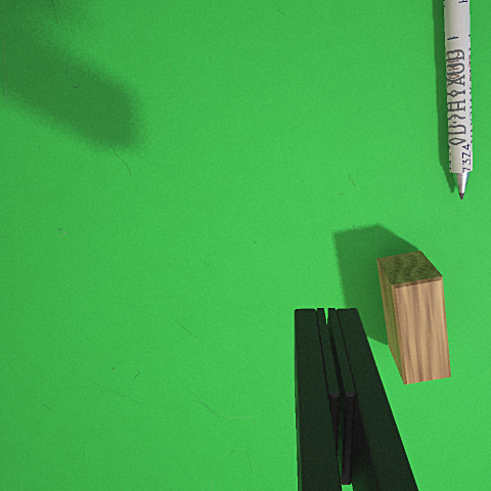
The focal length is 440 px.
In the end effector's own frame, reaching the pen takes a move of 6 centimetres right, 6 centimetres up and 10 centimetres forward.
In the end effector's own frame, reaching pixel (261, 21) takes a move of 2 centimetres left, 9 centimetres up and 11 centimetres forward.
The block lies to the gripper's right.
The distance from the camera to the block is 20 centimetres.
